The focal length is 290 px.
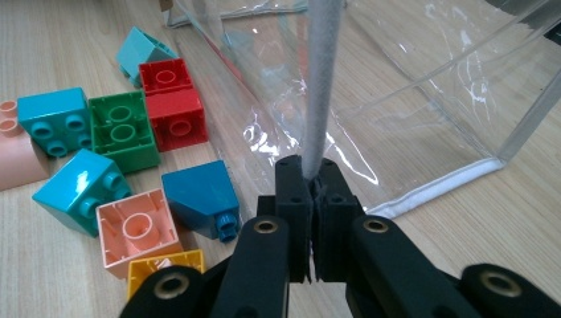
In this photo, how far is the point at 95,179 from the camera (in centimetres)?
13.9

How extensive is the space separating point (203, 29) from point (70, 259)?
0.735ft

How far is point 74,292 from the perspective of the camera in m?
0.137

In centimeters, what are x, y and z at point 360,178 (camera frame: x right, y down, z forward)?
(5.5, 1.3, 19.6)

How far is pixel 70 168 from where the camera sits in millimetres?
140

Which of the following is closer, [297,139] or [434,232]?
[434,232]

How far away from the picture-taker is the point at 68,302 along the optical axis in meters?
0.135

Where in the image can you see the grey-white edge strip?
[320, 86]

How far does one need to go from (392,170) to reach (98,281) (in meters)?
0.188

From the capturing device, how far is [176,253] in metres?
0.129

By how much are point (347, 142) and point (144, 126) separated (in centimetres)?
13.8

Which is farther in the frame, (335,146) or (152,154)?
(335,146)

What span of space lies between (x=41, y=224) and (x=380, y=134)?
0.735 ft

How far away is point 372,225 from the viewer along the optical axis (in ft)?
0.234

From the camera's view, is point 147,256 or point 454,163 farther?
point 454,163

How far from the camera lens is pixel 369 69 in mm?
270

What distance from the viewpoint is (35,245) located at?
0.484ft

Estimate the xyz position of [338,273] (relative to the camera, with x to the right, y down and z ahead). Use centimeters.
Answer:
(1.6, 3.2, 7.9)
